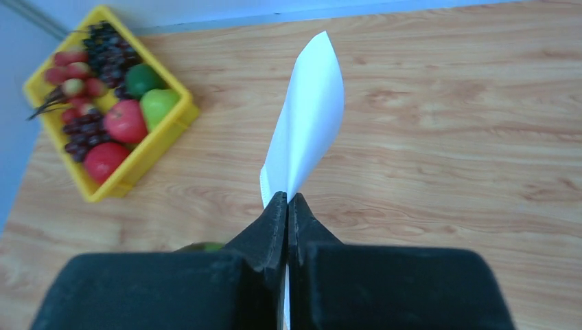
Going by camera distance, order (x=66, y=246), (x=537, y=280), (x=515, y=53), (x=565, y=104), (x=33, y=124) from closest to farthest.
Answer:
(x=537, y=280) < (x=565, y=104) < (x=515, y=53) < (x=66, y=246) < (x=33, y=124)

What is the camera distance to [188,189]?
0.504m

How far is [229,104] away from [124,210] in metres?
0.271

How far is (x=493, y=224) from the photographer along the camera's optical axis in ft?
1.168

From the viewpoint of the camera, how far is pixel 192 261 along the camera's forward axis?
3.4 centimetres

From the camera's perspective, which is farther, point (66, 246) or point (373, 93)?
point (66, 246)

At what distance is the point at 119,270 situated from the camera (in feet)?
0.108

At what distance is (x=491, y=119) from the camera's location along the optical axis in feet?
1.276

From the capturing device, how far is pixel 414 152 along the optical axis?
408 mm

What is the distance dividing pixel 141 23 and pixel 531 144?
2.498ft

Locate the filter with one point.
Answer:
(307, 120)

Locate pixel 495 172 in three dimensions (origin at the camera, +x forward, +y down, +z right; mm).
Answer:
(370, 12, 264)

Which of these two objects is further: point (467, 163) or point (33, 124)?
point (33, 124)

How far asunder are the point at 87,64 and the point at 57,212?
309mm

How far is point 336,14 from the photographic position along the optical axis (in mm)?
511

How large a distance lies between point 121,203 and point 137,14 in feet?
1.335

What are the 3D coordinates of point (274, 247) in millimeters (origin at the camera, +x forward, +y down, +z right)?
(81, 23, -4)

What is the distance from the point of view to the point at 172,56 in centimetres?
60.3
